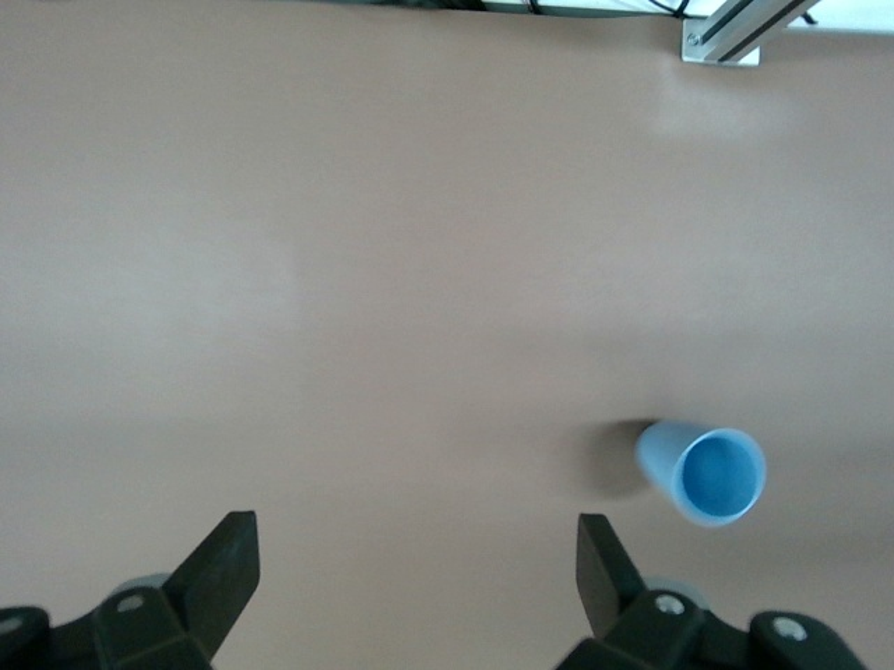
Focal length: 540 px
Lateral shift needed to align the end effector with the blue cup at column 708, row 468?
Looks like 25.2 cm to the right.

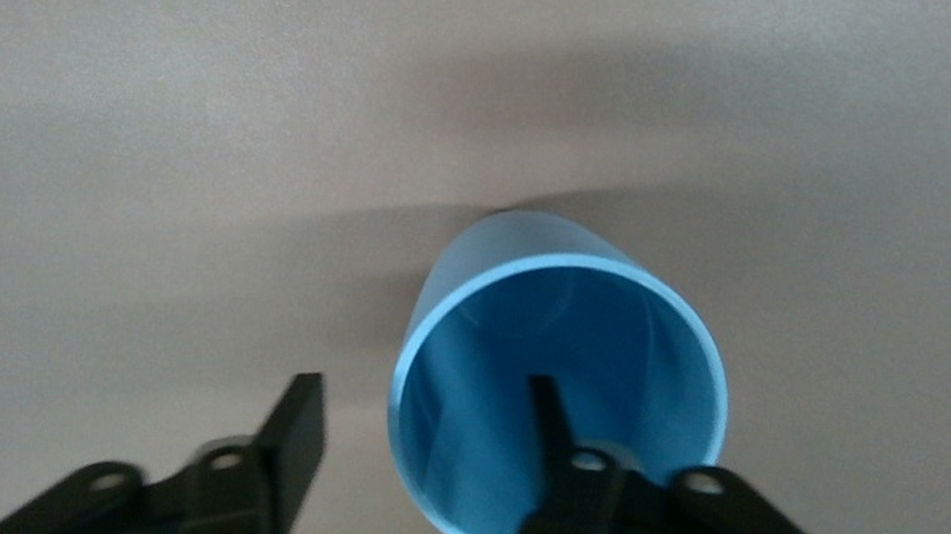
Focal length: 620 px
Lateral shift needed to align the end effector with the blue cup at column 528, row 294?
Looks like 3.5 cm to the right.

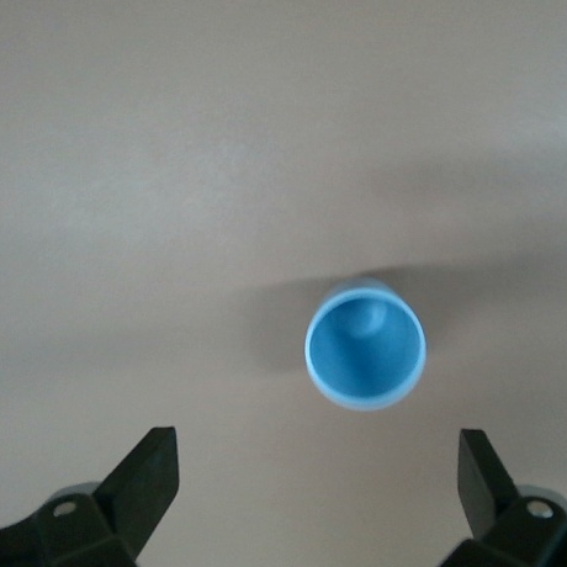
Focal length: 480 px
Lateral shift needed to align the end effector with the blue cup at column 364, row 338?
Looks like 2.4 cm to the right.

